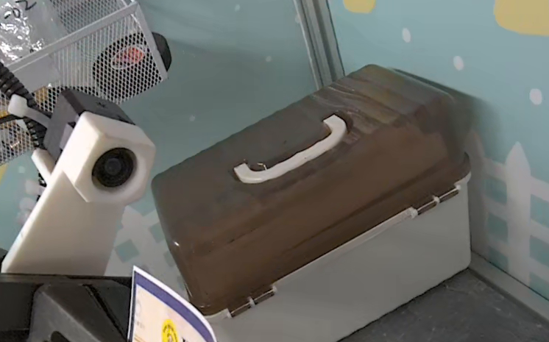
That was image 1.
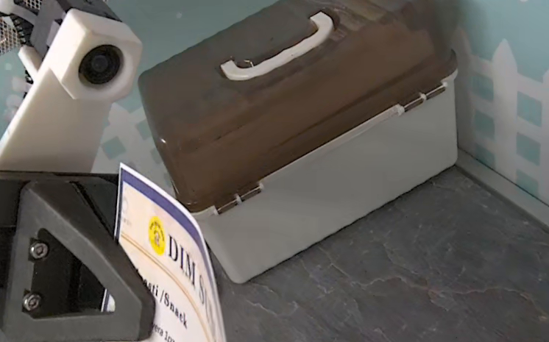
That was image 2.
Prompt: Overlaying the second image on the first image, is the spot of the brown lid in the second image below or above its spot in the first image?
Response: Above

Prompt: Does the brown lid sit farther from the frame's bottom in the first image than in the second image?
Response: No

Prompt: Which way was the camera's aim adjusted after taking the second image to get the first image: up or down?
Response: Up

